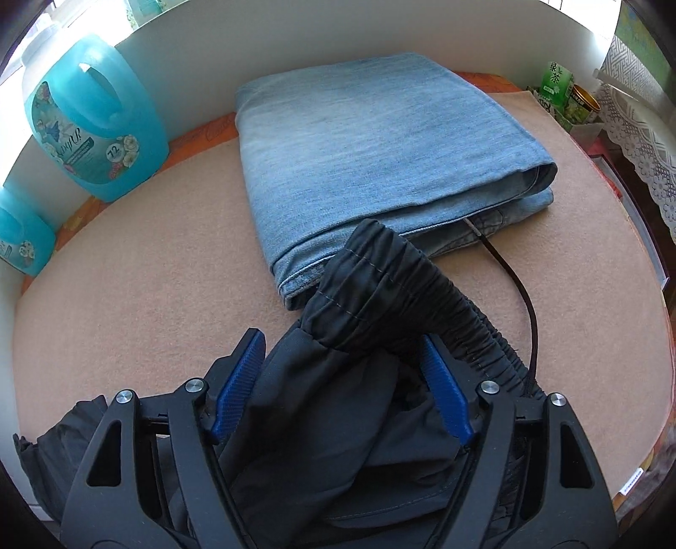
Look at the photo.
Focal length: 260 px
Compare the beige-covered bench at [140, 296] with the spot at pixel [499, 154]: which one is closer to the camera?
[A] the beige-covered bench at [140, 296]
[B] the spot at pixel [499, 154]
[B] the spot at pixel [499, 154]
Compare the folded jeans at [380, 161] with the spot at pixel [163, 408]: which one is closer to the camera?
[A] the spot at pixel [163, 408]
[B] the folded jeans at [380, 161]
[A] the spot at pixel [163, 408]
Compare the spot at pixel [162, 215] with the spot at pixel [229, 326]: which one is closer to the camera?
[A] the spot at pixel [162, 215]
[B] the spot at pixel [229, 326]
[B] the spot at pixel [229, 326]
Compare the spot at pixel [162, 171] with the spot at pixel [352, 424]: which one is closer to the camera?
[A] the spot at pixel [352, 424]
[B] the spot at pixel [162, 171]
[A] the spot at pixel [352, 424]
Depth of the spot at pixel [333, 414] from the viewer?
[A] 0.100 m
[B] 0.175 m
[A] 0.100 m
Not the pixel distance, the real one: how far is the folded jeans at [380, 161] from the beige-covered bench at [140, 296]?
[A] 0.149 m
[B] 0.063 m
[C] 0.097 m
[D] 0.228 m
[D] 0.228 m
How far is the spot at pixel [162, 215] located from the spot at pixel [333, 414]?
[A] 0.242 m
[B] 0.158 m
[A] 0.242 m
